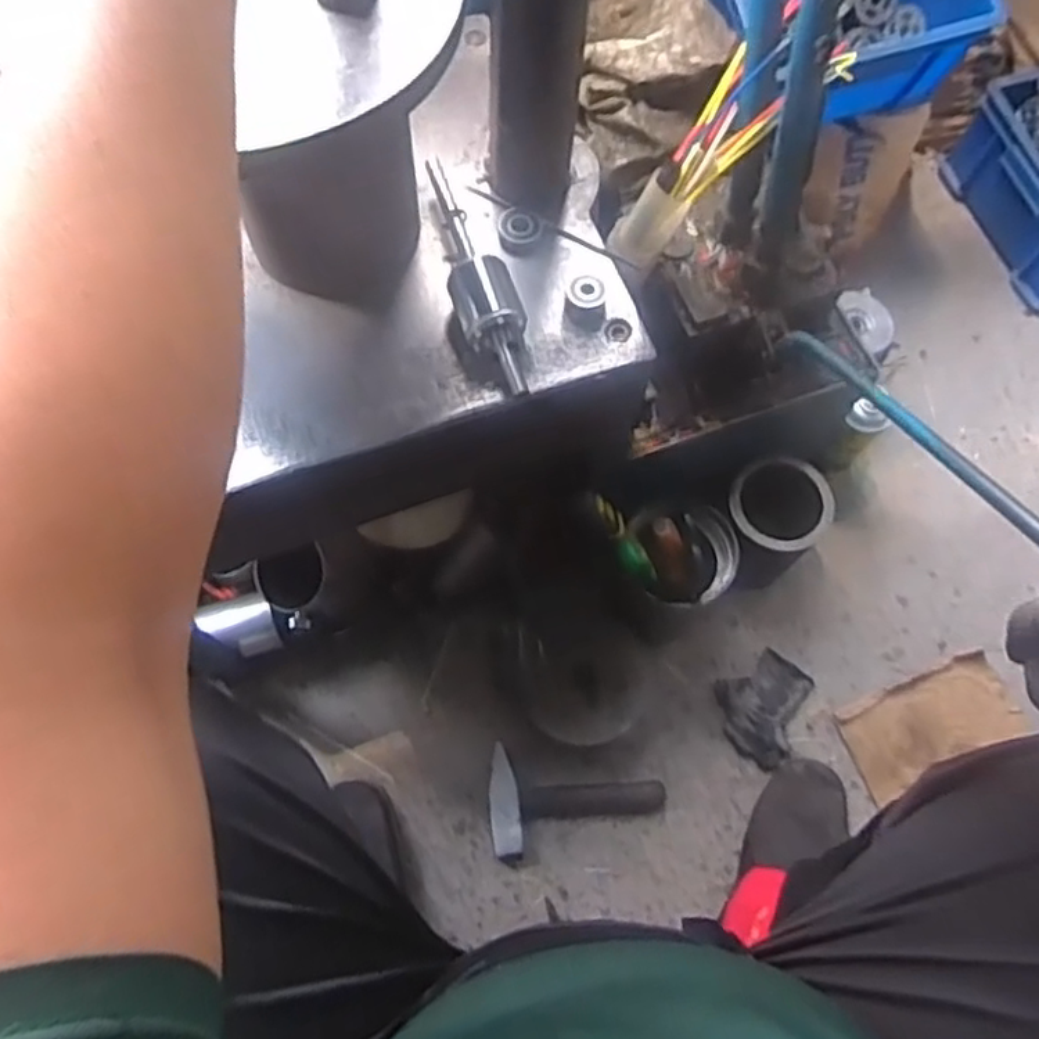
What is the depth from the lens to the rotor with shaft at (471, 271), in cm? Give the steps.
Edges: (434, 158), (519, 395)
Real size across the view ≈ 18.8 cm
Size in the image = √((519 - 434)² + (395 - 158)²) = 252 px
Focal length ≈ 850 px
Depth = focal length · real size / size in the image = 850 · 18.8 / 252 = 63.4 cm
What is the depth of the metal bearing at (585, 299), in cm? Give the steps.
Edges: (586, 275), (586, 331)
Real size across the view ≈ 4.2 cm
Size in the image = 331 - 275 = 56 px
Depth = focal length · real size / size in the image = 850 · 4.2 / 56 = 63.8 cm
